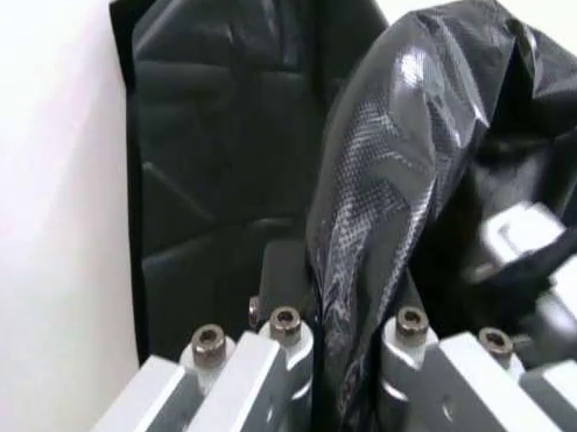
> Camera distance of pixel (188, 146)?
About 33.3 cm
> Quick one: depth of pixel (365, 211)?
About 10.0 cm
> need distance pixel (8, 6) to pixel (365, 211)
About 31.1 cm
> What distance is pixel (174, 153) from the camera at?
About 32.7 cm
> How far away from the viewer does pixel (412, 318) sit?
About 9.0 cm
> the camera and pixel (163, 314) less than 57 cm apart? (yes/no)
Yes
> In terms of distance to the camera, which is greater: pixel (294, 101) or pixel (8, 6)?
Pixel (294, 101)
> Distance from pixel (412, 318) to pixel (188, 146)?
About 27.7 cm
